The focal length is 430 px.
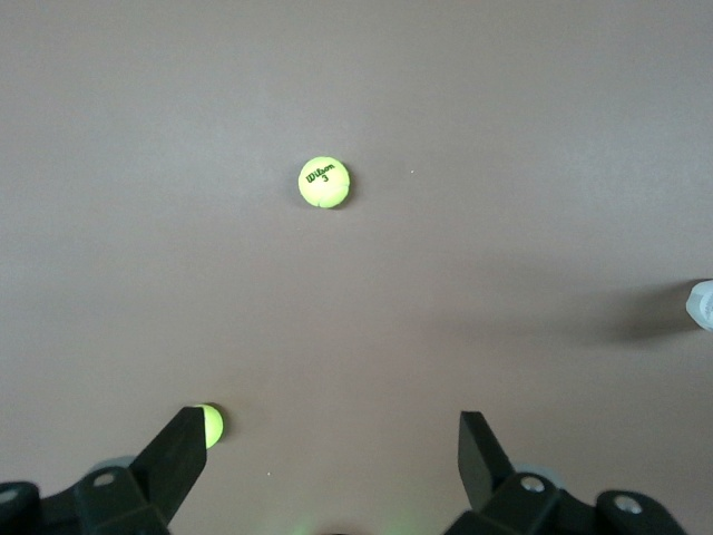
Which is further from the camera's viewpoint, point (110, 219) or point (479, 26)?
point (110, 219)

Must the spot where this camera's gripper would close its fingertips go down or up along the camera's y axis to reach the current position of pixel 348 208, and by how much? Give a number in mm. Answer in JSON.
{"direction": "up", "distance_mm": 154}

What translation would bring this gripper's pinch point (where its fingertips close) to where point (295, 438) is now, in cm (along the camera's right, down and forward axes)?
(-9.3, 20.5, 52.8)

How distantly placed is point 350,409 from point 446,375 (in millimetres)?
159

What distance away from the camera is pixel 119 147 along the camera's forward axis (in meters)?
0.641

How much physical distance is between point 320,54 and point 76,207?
438 millimetres

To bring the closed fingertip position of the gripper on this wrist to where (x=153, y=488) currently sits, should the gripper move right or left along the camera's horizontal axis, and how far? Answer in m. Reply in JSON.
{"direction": "left", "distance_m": 0.046}

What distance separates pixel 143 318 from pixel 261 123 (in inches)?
14.01

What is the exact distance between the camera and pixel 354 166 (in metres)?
0.619

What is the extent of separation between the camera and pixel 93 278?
67.6 centimetres

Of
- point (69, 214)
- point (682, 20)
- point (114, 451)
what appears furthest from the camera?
point (114, 451)

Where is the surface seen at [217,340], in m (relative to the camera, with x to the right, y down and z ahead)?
(-0.223, 0.107, 0.676)

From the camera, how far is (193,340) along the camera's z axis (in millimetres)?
679

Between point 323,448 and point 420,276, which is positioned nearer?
point 420,276

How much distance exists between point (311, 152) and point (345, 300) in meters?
0.222

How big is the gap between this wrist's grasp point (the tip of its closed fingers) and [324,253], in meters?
0.488

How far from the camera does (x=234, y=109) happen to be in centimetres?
61.9

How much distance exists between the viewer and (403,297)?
643 mm

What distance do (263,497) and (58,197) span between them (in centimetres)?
57.9

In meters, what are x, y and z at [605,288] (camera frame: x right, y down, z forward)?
(0.354, 0.023, 0.619)

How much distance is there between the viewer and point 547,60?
0.579 metres

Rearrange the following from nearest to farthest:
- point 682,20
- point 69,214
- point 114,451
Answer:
point 682,20 < point 69,214 < point 114,451

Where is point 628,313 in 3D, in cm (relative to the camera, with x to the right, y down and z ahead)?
(39.1, 6.0, 62.2)

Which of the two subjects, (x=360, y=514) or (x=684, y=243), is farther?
(x=360, y=514)

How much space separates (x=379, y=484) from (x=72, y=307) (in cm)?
56.9

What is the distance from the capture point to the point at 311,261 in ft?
2.117

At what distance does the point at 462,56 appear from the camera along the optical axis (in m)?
0.586
